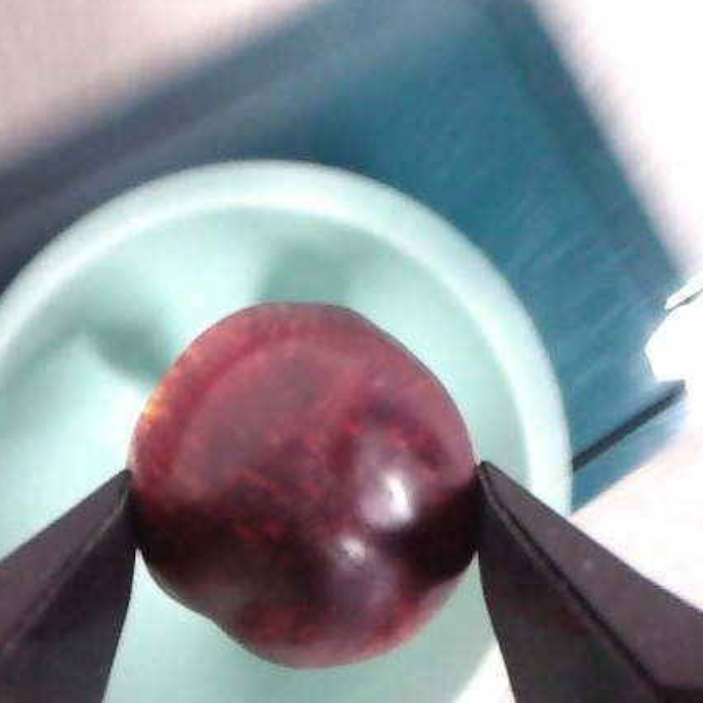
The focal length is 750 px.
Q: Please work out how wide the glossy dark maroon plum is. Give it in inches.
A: 2.1
